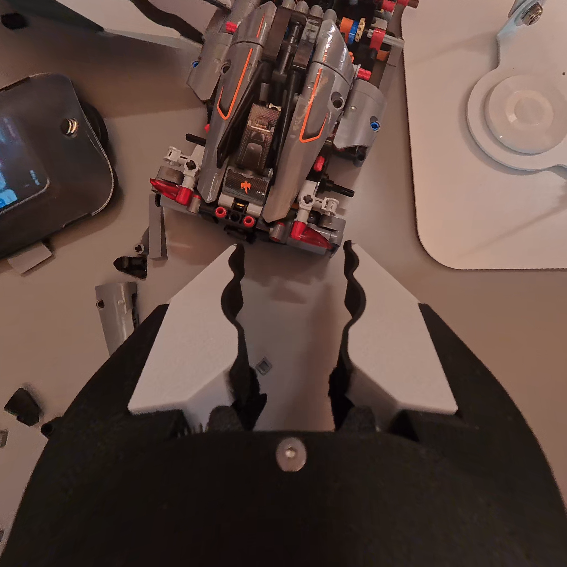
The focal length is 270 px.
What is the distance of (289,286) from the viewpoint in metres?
0.184

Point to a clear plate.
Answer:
(46, 166)

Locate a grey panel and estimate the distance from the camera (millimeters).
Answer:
[118,313], 172 millimeters

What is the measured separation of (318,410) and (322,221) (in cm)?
12.1

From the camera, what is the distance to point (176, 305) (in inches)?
3.63

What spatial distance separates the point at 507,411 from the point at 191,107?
0.803 ft

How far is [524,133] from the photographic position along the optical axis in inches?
7.01

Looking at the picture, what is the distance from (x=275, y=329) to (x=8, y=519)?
0.631 ft

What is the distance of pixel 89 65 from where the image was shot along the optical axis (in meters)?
0.201

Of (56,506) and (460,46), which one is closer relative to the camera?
(56,506)

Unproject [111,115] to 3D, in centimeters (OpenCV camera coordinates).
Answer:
(-12.7, -12.6, 19.7)

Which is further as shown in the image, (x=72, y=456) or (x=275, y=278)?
(x=275, y=278)

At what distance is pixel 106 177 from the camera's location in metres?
0.176

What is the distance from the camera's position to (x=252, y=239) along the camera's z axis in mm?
173

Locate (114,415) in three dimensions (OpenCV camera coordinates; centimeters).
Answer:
(-3.7, 2.9, 6.2)

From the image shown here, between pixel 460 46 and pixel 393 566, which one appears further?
pixel 460 46

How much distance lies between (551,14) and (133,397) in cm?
37.4

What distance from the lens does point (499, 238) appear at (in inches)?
7.11

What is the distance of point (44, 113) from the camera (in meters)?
0.178

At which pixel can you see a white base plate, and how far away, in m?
(491,221), 0.182 m
